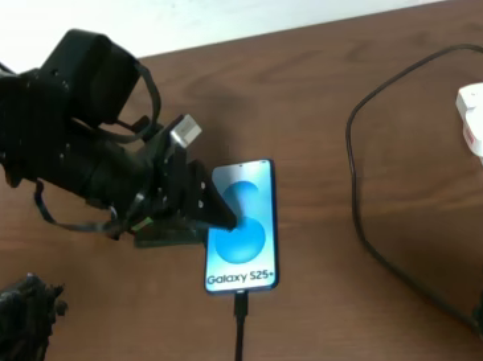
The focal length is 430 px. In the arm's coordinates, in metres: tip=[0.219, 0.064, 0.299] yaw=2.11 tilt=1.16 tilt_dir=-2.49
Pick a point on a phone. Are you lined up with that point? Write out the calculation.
Phone: pixel (242, 269)
Spot straight below the gripper: below the picture
Offset right in the picture ≈ -0.087 m
Offset up in the picture ≈ 0.165 m
Picture right, in the arm's axes = (cos(yaw), sin(yaw)) = (cos(2.11), sin(2.11)) = (-0.513, 0.858)
Picture up, in the arm's axes = (-sin(yaw), cos(yaw)) = (-0.858, -0.513)
Move = offset right × picture right + offset up × picture up = -0.087 × (-0.513, 0.858) + 0.165 × (-0.858, -0.513) = (-0.097, -0.159) m
Target = tip + move = (0.219, 0.064) + (-0.097, -0.159) = (0.122, -0.095) m
Length of the move = √((-0.097)² + (-0.159)²) = 0.186 m
Lined up (within 0.02 m)? 0.186 ≥ 0.02, so no
